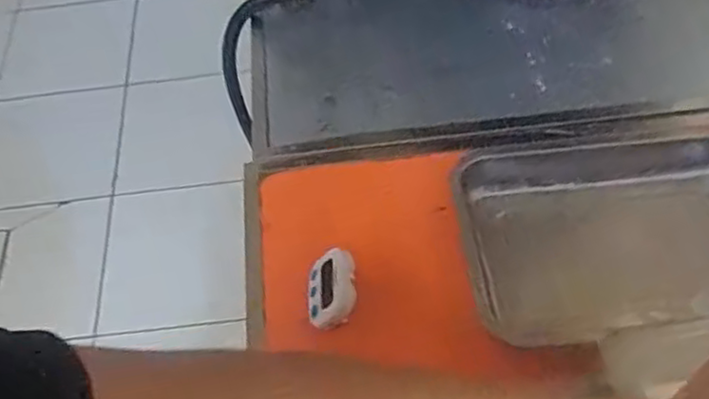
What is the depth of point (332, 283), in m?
0.631
